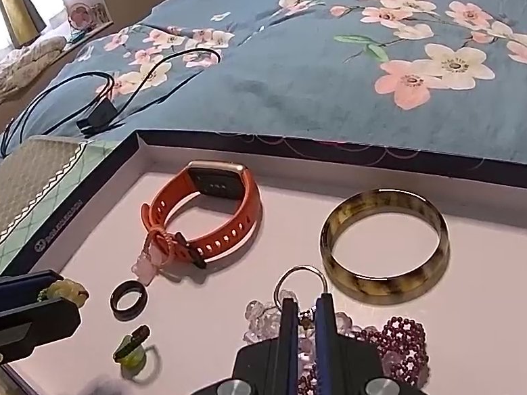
Input: Where along the depth axis is the blue floral duvet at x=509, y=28, counting from the camera? Reply in plain English.
Output: Roughly 55.1 centimetres from the viewpoint.
Input: i wonder if the orange watch is wider than 11 centimetres
Reply YES or NO.
Output: NO
Input: Estimate the distance that separates the blue floral duvet at x=509, y=28 and the orange watch at x=204, y=178. Reply in plain English.
Output: I get 55.7 centimetres.
